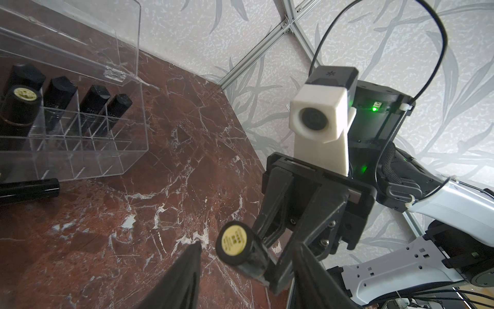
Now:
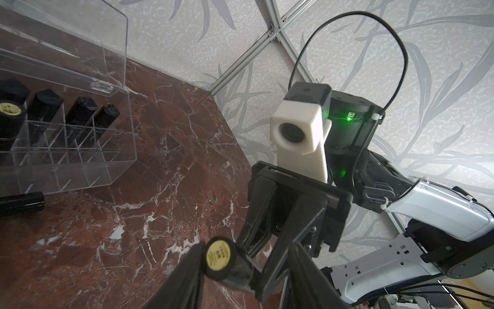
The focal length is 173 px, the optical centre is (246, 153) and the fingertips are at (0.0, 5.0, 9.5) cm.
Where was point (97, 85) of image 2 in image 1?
[110, 74]
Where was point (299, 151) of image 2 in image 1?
[321, 139]
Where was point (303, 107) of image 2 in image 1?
[327, 90]
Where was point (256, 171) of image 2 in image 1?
[271, 162]
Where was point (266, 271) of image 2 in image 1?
[282, 263]
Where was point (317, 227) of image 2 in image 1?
[337, 221]
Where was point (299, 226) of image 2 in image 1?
[317, 219]
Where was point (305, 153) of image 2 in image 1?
[326, 141]
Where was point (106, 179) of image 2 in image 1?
[118, 168]
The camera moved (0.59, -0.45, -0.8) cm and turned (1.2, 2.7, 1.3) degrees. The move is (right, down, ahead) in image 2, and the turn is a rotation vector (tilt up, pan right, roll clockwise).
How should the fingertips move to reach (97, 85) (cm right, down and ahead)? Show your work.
Same point in image 1: (110, 74)
Lens distortion: small
With the camera's turn undone = (110, 74) rotated by (-1.2, -2.7, -1.3) degrees = (96, 79)
Parallax in y = 79 - 85 = -6 px, too small to triangulate
Depth ≈ 22.0 cm
Right of the camera ≈ -18.9 cm
Down from the camera ≈ -8.1 cm
From the fingertips = (right, down, depth) - fingertips = (-18.9, -8.1, 22.0) - (0.0, 5.0, 9.5) = (-18.9, -13.1, 12.5) cm
Between the fingers? no
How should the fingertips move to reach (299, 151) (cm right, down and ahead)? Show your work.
Same point in image 1: (321, 139)
Lens distortion: small
With the camera's turn undone = (321, 139) rotated by (-1.2, -2.7, -1.3) degrees = (311, 141)
Parallax in x = 311 - 299 = 12 px
Pixels from centre = 311 - 246 = 65 px
Depth = (focal length * move right - pixels from centre * move ahead) / parallax = (173 * 0.59 - 65 * (-0.8)) / 12 = (102.07 - (-52)) / 12 = 154.07 / 12 = 12.8 cm
Right of the camera = (x - centre x) * depth / focal length = (299 - 246) * 12.8 / 173 = 3.9 cm
Down from the camera = (y - centre y) * depth / focal length = (151 - 153) * 12.8 / 173 = -0.1 cm
From the fingertips = (right, down, depth) - fingertips = (3.9, -0.1, 12.8) - (0.0, 5.0, 9.5) = (3.9, -5.1, 3.3) cm
Between the fingers? no
